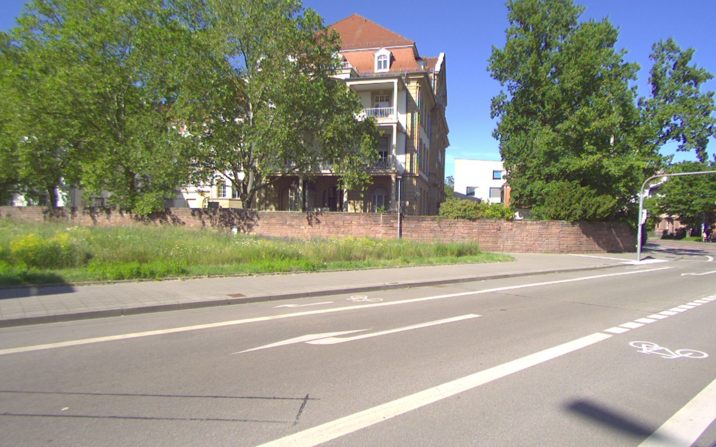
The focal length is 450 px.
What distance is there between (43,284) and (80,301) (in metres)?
1.99

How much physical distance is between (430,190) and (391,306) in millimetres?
44775

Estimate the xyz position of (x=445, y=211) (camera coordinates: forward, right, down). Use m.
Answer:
(30.88, 6.07, -0.78)

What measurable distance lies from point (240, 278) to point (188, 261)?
2194mm

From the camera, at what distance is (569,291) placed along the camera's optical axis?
12.0 metres

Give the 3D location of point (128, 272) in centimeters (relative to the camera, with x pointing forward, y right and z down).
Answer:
(1083, -559, 114)

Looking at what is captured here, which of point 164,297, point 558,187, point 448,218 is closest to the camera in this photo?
point 164,297

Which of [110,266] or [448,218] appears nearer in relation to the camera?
[110,266]

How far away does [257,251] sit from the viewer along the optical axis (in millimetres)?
14901

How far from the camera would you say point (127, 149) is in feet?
111

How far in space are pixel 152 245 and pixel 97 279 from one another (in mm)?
3041

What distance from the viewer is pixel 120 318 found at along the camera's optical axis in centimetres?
758

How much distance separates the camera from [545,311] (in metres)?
8.86

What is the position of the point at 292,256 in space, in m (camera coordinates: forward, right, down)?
(15.79, -2.31, 1.13)

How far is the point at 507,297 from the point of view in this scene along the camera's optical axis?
35.6 ft

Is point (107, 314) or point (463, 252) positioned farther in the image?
point (463, 252)

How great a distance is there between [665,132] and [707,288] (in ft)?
79.1

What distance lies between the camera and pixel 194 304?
879cm

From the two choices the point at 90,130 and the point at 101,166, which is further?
the point at 90,130

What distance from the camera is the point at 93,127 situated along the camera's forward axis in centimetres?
3639

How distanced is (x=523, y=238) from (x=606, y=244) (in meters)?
8.16

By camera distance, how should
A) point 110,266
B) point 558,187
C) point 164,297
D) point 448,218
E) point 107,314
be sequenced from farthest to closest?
point 558,187 → point 448,218 → point 110,266 → point 164,297 → point 107,314

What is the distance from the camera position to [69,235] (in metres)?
14.4
